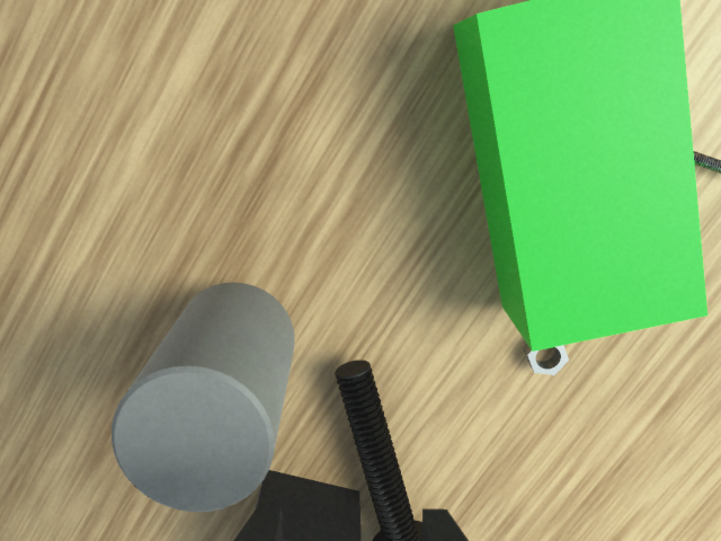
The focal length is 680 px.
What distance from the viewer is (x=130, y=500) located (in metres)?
0.197

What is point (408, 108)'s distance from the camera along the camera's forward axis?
16.8cm

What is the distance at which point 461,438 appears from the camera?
0.193 m

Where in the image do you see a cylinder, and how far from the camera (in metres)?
[208,401], 0.128 metres

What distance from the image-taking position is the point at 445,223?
0.578 ft

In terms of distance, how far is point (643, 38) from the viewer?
135mm

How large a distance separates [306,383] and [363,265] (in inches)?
1.47

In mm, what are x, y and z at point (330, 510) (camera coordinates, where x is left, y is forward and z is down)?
(8, 185, 66)

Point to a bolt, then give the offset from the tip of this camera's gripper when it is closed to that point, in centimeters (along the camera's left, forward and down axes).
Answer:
(376, 453), offset (-0.6, 7.0, 0.6)

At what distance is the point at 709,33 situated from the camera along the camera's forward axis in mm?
165

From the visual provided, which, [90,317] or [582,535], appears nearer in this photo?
[90,317]

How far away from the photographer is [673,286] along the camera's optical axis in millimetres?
150

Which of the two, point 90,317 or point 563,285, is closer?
point 563,285

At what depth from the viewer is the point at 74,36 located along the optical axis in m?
0.161

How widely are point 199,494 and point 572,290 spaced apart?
89 millimetres

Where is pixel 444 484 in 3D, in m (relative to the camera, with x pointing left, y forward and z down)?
(-0.024, 0.197, 0.062)

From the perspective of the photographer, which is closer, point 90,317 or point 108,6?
point 108,6

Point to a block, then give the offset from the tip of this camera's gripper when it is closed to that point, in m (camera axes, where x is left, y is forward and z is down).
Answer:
(586, 165), offset (-0.048, 0.032, -0.064)

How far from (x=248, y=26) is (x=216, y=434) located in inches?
3.77

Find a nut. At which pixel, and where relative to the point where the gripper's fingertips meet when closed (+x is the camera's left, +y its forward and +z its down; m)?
(549,364), offset (-0.052, 0.075, -0.017)

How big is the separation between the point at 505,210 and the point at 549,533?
4.27 inches
